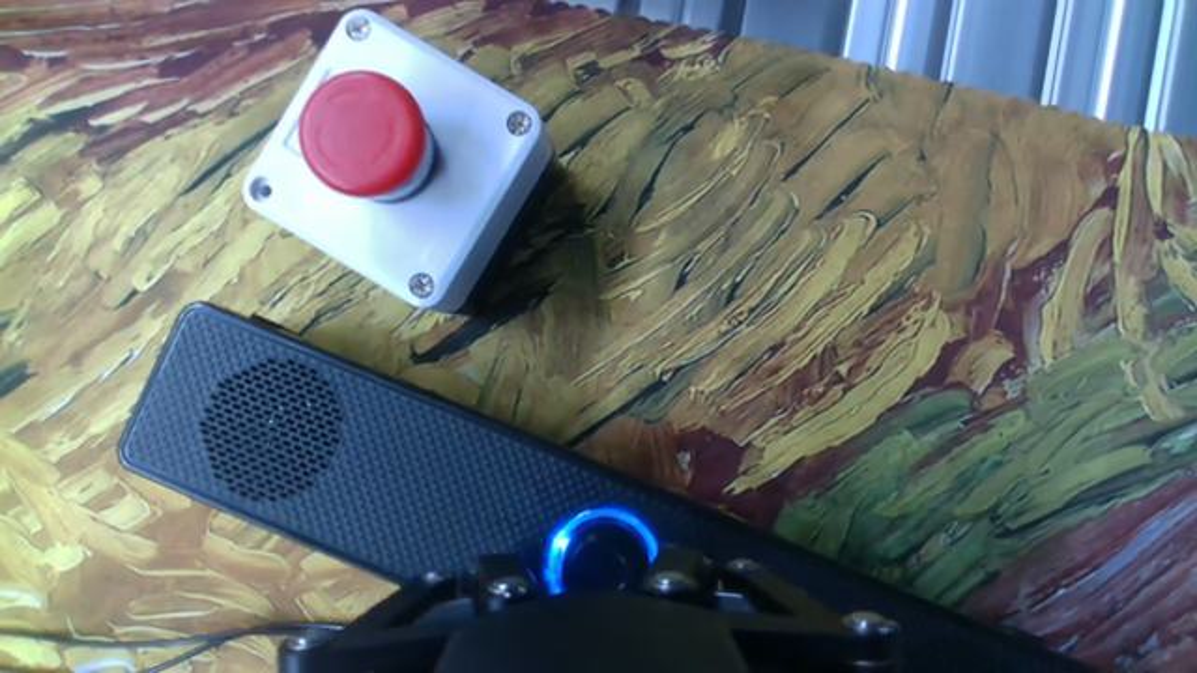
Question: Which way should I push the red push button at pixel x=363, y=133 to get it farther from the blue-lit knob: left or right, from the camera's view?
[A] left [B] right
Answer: [A]

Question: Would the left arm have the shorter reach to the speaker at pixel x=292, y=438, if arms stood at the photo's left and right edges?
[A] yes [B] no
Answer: [A]

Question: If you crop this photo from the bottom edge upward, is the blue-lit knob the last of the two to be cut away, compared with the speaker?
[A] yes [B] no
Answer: [B]

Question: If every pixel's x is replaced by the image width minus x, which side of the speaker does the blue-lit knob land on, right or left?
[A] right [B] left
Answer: [B]

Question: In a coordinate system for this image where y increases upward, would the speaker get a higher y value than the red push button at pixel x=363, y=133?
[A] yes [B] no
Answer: [B]

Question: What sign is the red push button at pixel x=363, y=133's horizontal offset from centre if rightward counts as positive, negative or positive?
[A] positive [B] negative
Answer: [B]

